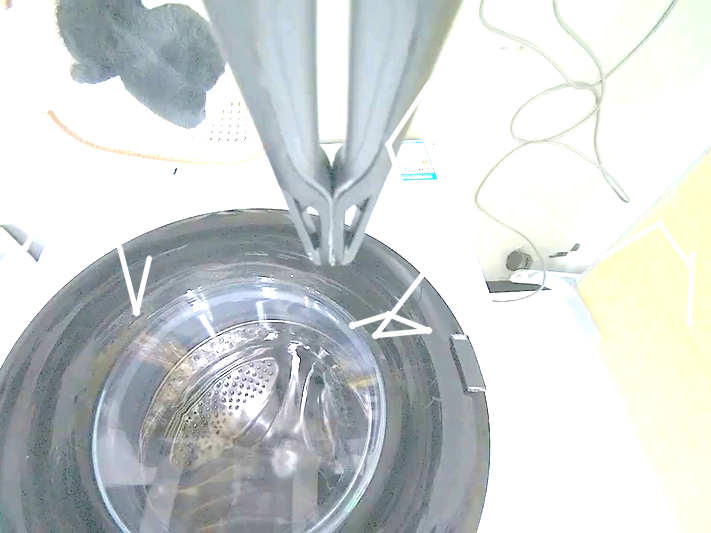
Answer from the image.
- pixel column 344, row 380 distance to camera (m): 0.429
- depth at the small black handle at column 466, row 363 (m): 0.373
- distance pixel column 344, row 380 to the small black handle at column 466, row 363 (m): 0.143
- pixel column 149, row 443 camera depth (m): 0.368
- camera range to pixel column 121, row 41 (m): 0.412
